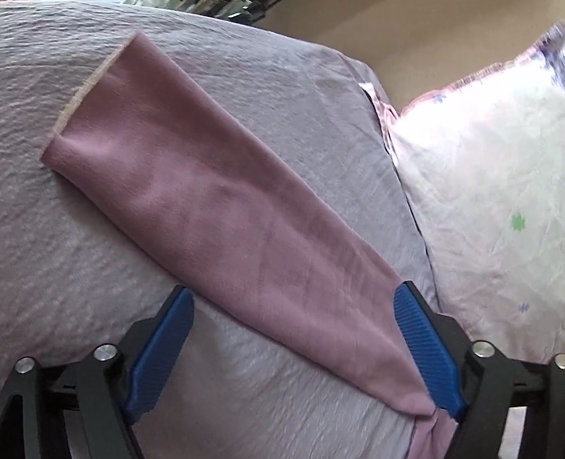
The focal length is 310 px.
distance from camera to point x=187, y=380 (centimetres): 11.9
distance from camera to point x=522, y=197 (centimetres): 34.4
front-most of point x=430, y=341, point x=231, y=163: point x=430, y=341
point x=349, y=206 depth (centimetres): 28.6
point x=175, y=74 distance from lens (centimetres): 14.1
sensor-to-point x=375, y=133 distance (centimetres): 40.7
distance between point x=522, y=197 and point x=231, y=163 (centimetres): 40.7
